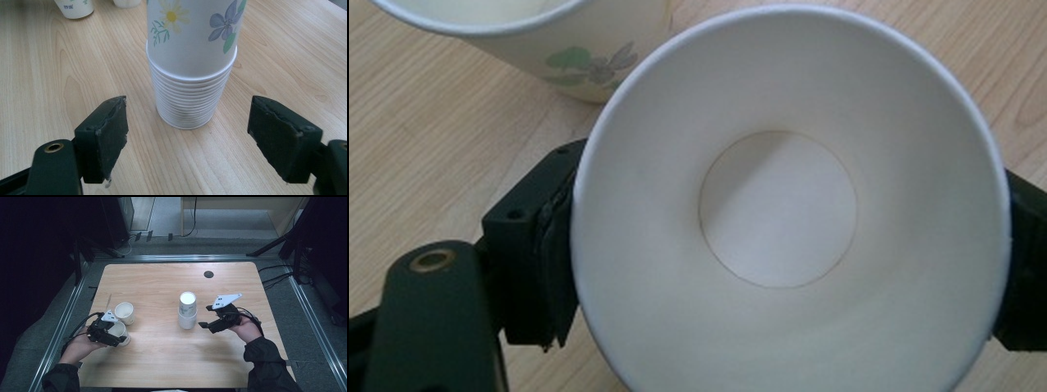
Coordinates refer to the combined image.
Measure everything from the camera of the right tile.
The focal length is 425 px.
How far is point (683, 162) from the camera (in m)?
0.111
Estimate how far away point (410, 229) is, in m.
0.153
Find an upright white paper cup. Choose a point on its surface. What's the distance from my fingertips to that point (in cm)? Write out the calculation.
Where the fingertips would meet: pixel (753, 165), depth ≈ 11.2 cm
Upright white paper cup: pixel (790, 207), depth ≈ 13.1 cm
Ahead = object depth - fingertip depth = 13.1 - 11.2 = 1.9 cm
Right of the fingertips ≈ 1.3 cm
Down from the fingertips ≈ 1.3 cm
Straight-line distance = √(ahead² + right² + down²) = √(1.9² + 1.3² + 1.3²) = 2.6 cm
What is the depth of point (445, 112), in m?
0.160
